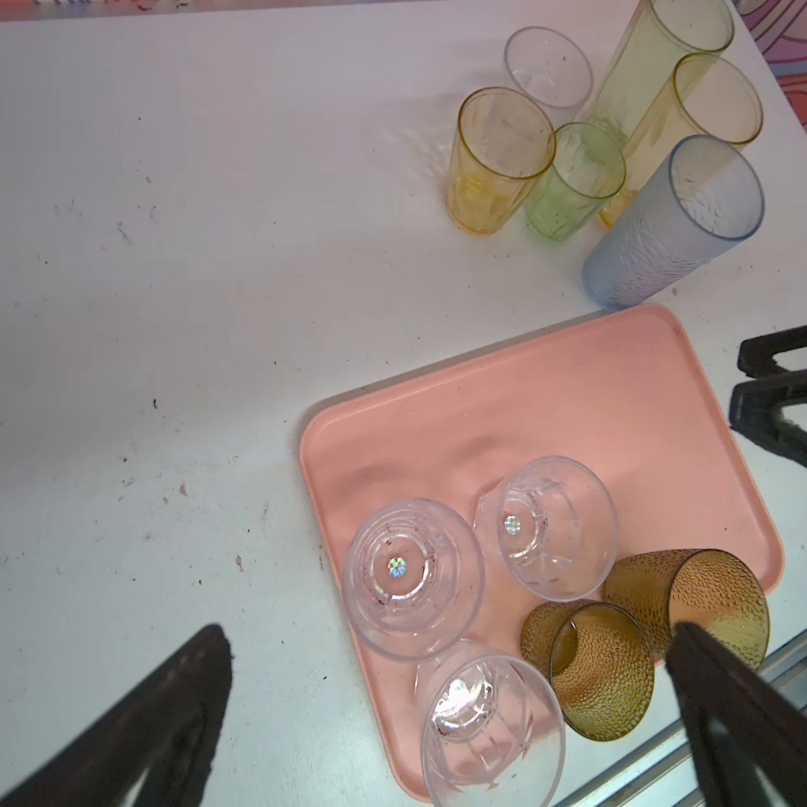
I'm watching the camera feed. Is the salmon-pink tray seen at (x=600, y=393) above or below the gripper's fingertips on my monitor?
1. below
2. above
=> 2
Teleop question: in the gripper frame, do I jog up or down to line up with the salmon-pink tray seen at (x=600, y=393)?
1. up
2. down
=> 2
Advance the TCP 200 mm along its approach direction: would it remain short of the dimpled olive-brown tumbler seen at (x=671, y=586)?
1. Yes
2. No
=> 2
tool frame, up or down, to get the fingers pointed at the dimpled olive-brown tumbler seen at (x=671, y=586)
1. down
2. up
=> 1
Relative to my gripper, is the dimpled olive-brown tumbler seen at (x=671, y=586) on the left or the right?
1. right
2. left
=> 1
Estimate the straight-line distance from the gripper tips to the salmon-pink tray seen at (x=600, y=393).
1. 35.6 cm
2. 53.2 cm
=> 1
